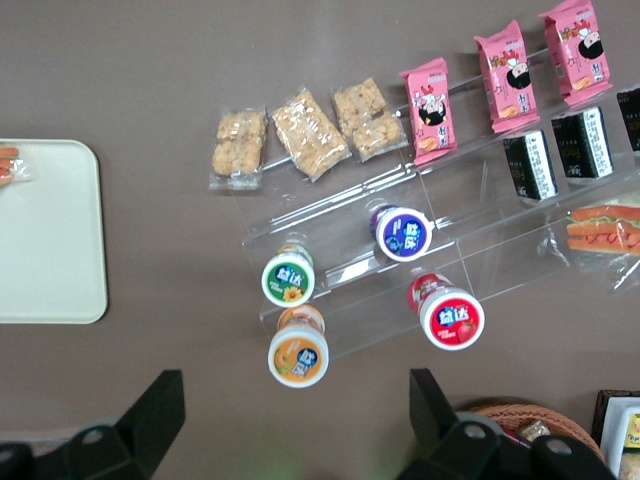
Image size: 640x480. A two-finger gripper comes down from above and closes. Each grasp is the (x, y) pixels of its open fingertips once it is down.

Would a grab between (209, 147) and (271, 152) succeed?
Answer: Yes

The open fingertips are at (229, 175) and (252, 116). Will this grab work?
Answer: No

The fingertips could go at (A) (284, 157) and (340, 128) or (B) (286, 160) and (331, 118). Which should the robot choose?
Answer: B

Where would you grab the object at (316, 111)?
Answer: [[286, 163], [335, 119]]

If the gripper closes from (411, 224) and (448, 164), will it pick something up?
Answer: No

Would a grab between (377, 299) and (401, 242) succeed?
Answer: No

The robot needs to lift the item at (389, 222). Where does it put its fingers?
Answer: [[380, 261], [417, 201]]

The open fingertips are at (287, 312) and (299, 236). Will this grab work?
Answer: Yes

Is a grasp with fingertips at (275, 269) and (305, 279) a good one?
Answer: No

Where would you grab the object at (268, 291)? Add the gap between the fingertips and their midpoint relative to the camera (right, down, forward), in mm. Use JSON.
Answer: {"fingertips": [[257, 263], [322, 285]], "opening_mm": 75, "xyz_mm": [-38, 37, 426]}

